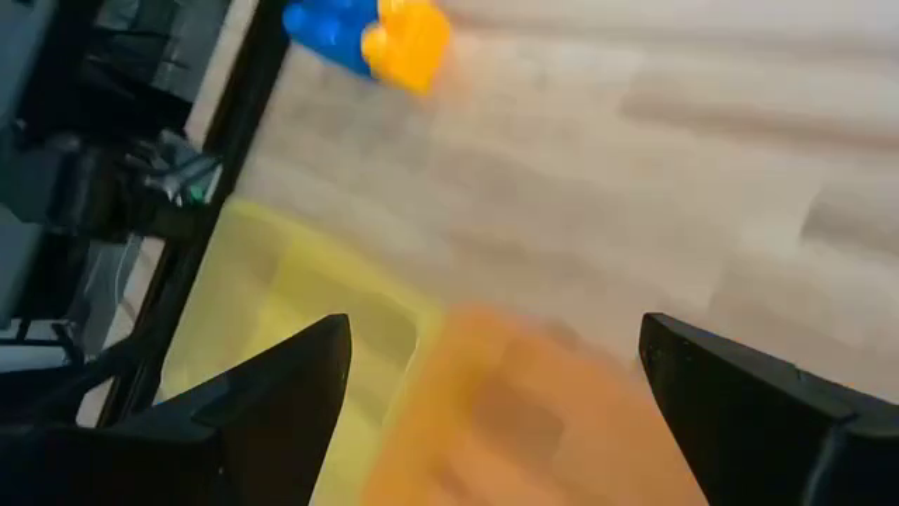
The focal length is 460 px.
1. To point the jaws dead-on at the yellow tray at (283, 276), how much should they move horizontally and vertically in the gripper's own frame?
Left 0.182 metres and down 0.120 metres.
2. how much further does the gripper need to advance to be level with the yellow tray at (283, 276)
0.311 metres.
